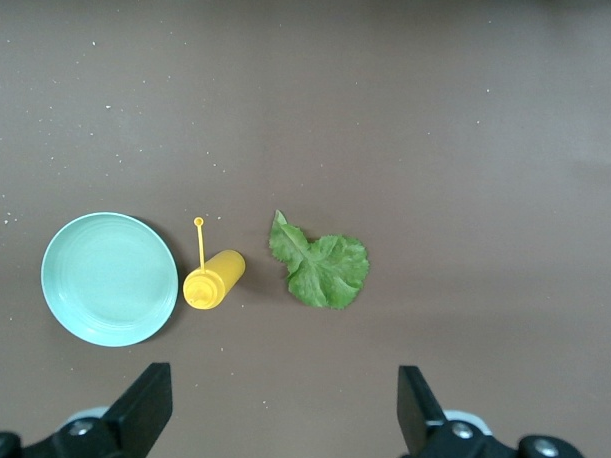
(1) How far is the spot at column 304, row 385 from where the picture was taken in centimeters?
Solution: 59.6 cm
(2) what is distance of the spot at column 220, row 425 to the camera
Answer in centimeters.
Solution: 60.7 cm
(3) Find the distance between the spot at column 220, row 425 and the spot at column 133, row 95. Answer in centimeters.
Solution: 51.6 cm
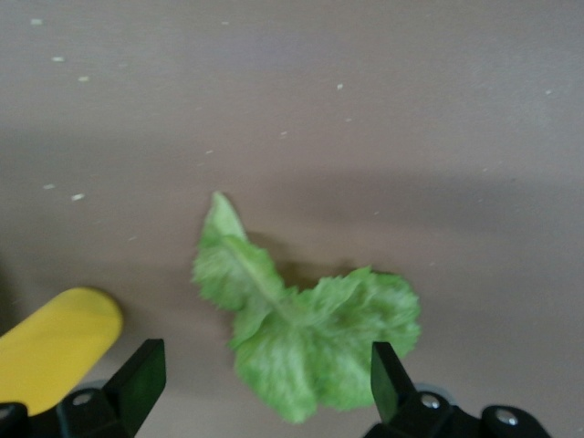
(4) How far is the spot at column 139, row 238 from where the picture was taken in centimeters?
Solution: 21.9 cm
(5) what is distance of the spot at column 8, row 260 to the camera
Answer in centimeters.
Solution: 22.5 cm
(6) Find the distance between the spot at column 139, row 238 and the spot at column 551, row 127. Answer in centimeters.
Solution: 25.0 cm
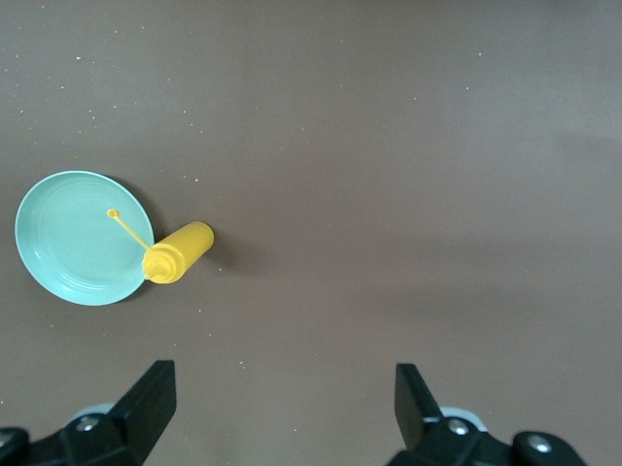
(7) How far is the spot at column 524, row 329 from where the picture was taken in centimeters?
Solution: 58.8 cm
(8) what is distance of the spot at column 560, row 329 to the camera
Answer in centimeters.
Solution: 58.7 cm
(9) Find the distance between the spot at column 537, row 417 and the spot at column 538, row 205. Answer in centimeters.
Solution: 35.9 cm
